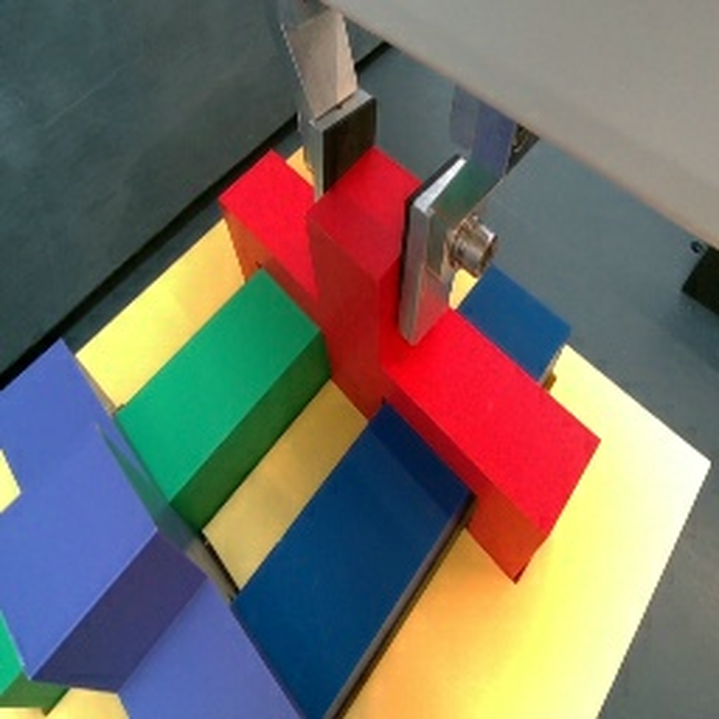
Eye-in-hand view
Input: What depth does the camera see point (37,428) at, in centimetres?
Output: From the viewpoint of this photo, point (37,428) is 14.5 centimetres away.
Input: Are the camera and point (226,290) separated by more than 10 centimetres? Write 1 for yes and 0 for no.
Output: 1
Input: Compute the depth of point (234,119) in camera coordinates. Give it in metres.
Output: Along the camera's viewing axis, point (234,119) is 0.325 metres out.
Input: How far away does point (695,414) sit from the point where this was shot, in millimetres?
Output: The estimated depth of point (695,414) from the camera is 233 millimetres.
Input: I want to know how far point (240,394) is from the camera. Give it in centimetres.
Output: The distance between the lens and point (240,394) is 16.3 centimetres.
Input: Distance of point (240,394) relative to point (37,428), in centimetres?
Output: The real-world distance between point (37,428) and point (240,394) is approximately 6.6 centimetres.
